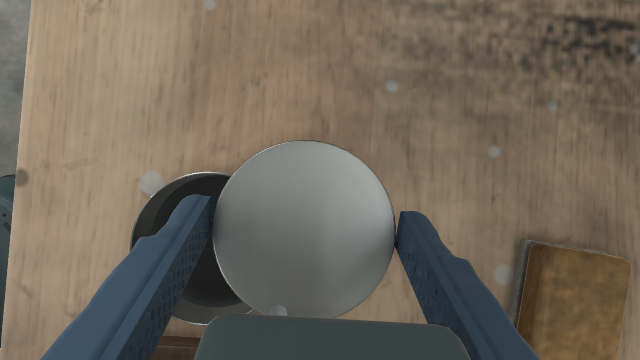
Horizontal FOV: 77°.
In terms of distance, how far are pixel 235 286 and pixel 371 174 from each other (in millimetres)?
71

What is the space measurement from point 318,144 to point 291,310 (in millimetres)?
68

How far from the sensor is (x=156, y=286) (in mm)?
103

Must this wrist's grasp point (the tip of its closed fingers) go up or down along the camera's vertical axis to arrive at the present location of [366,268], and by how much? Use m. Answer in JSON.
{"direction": "down", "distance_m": 0.019}

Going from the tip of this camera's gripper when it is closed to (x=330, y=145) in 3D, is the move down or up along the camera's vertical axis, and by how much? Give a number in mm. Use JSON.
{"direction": "up", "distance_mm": 31}

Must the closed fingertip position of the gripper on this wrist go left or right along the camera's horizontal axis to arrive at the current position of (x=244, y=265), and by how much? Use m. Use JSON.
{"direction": "left", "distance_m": 0.024}

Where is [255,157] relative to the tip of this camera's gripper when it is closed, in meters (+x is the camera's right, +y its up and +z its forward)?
(-0.020, 0.026, -0.007)

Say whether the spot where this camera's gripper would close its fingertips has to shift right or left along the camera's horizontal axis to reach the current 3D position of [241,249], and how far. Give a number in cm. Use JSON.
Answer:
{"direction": "left", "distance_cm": 2.6}

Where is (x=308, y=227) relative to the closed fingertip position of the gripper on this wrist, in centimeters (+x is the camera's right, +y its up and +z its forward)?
(0.1, -0.2, -0.5)

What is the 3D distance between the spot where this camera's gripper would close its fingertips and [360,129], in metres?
0.103

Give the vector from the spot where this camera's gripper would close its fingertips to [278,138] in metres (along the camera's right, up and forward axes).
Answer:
(-0.020, 0.043, 0.081)

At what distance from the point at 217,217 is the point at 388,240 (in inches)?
2.76

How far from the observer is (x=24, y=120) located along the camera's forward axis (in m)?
0.239

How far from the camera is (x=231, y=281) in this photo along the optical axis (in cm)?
16.0

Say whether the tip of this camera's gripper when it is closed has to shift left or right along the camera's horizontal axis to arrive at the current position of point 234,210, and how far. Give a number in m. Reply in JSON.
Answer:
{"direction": "left", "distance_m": 0.028}

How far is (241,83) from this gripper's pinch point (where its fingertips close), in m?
0.119

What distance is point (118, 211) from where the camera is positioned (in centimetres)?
24.2

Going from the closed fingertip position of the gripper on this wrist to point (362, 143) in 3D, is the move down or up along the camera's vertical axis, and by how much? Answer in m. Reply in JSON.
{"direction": "up", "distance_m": 0.040}

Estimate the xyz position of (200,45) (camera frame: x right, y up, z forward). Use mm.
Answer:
(-73, 83, 246)

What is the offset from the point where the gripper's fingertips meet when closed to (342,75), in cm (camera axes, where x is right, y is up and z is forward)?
(2.0, 8.3, 8.4)
